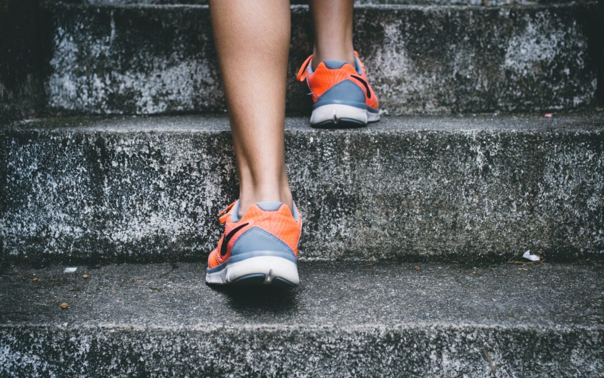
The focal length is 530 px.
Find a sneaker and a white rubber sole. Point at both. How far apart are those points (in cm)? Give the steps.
Sneaker: pixel (257, 247), depth ~ 59.8 cm
White rubber sole: pixel (256, 271), depth ~ 58.8 cm
Offset in the image plane ~ 2.7 cm
Depth offset = 59.8 - 58.8 = 1.0 cm
Distance = sqrt(offset in the image plane**2 + depth offset**2) = sqrt(2.7**2 + 1.0**2) = 2.9 cm
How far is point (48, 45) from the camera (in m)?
0.88
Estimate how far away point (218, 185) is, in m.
0.74
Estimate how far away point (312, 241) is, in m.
0.74
